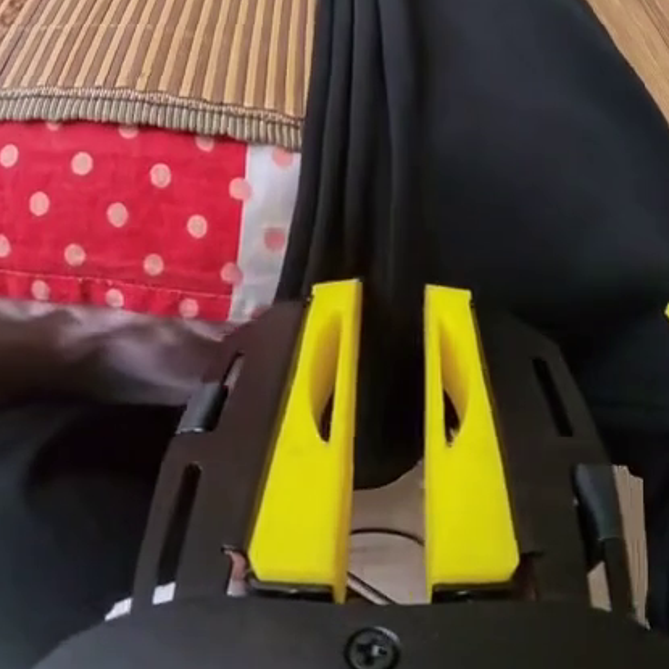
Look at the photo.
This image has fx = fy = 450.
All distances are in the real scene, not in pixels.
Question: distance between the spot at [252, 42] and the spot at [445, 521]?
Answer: 8.8 inches

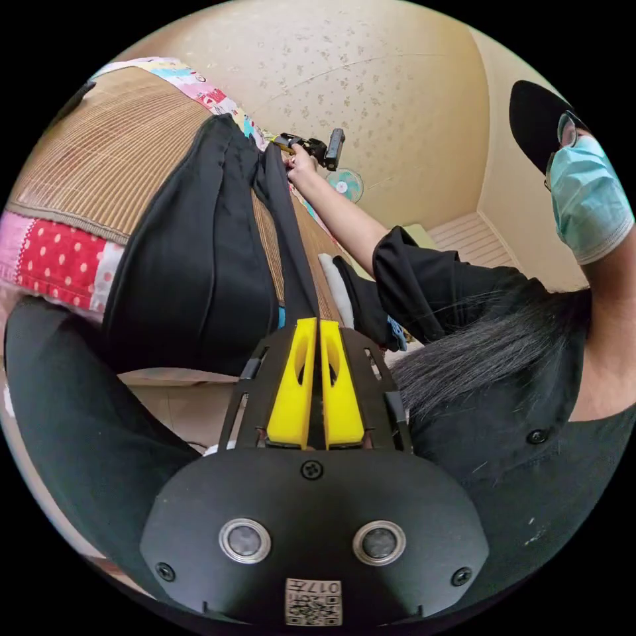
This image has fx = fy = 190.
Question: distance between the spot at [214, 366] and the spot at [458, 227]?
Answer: 151.3 inches

